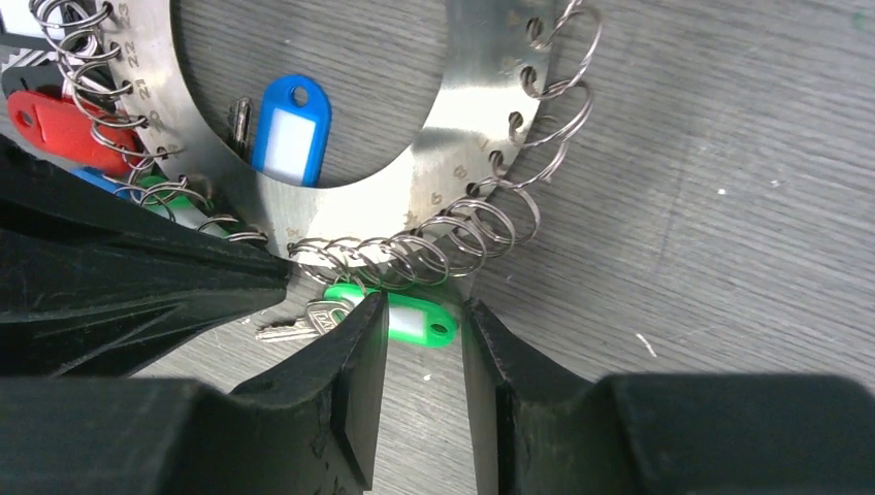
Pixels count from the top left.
1. If you stood facing the lens, would the metal key located at 299,324 be on your right compared to the red tag located at 51,128?
no
2. When pixel columns are numbered from the right, which object has the smaller column index, the red tag located at 51,128 or the metal key located at 299,324?
the metal key
